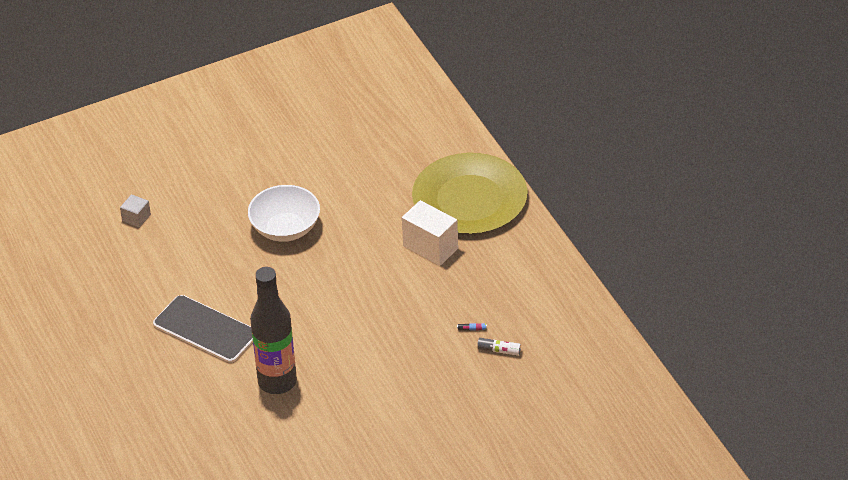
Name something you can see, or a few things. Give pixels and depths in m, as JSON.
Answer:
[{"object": "plate", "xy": [472, 190], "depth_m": 4.301}, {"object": "phone", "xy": [205, 328], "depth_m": 4.101}]

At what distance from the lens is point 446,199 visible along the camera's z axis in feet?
14.071

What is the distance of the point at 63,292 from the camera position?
13.705ft

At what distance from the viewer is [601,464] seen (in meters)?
3.893

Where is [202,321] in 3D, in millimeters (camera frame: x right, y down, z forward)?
(-343, 126, 4112)

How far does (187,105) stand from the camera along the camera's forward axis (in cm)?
447.5

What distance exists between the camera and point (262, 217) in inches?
167.83

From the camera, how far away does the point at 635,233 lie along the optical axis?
5.151m

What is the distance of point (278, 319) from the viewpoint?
390.9cm

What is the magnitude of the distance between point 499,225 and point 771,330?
36.42 inches

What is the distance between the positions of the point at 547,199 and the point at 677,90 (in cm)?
41.5

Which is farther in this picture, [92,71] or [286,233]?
[92,71]

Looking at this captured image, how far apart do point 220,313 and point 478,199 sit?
0.472 metres

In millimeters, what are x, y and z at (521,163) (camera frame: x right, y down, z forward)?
(195, -153, 5301)

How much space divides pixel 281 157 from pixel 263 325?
0.536 m

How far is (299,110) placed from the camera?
4.457m

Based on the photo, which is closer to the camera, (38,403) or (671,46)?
(38,403)

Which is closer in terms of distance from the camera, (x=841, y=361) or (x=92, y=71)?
(x=841, y=361)
